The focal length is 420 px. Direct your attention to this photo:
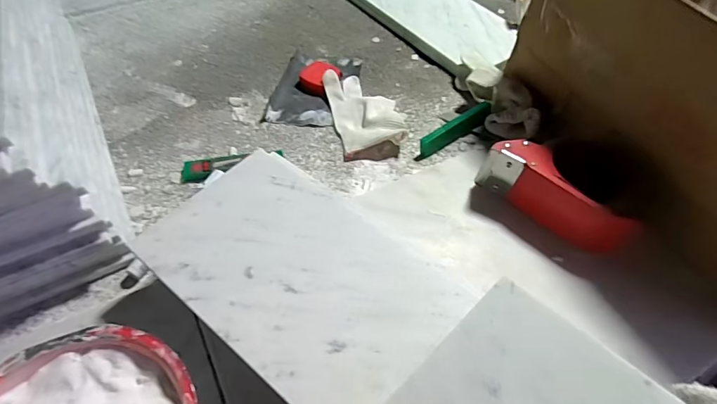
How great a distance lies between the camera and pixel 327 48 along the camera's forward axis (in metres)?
0.680

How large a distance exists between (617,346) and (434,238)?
7.37 inches

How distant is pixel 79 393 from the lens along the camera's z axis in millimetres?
305

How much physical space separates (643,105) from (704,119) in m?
0.057

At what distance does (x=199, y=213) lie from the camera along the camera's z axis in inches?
15.01

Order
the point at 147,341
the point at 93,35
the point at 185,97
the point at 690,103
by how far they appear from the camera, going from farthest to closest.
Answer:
the point at 93,35
the point at 185,97
the point at 690,103
the point at 147,341

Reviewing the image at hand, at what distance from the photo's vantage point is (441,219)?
453mm

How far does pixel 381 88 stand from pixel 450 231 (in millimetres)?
264

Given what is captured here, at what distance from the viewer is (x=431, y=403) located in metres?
0.267

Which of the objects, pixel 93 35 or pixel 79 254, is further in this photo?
pixel 93 35

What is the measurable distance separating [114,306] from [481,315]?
0.326 meters

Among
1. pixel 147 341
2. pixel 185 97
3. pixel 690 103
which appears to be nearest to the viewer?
pixel 147 341

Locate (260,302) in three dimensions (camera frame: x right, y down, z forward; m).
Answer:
(-0.077, 0.078, 0.332)

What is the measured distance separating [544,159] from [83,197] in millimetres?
435

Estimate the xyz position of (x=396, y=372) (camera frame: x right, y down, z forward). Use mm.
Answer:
(27, 120, 300)

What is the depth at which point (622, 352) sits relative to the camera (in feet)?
1.245

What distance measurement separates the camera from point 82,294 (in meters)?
0.402

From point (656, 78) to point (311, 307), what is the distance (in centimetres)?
37.6

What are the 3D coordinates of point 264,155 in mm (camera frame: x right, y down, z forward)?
(-96, -48, 433)

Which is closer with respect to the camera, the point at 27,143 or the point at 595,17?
the point at 27,143

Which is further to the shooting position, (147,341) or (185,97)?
(185,97)

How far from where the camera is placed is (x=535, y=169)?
42.8 centimetres

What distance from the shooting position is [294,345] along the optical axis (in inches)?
12.27
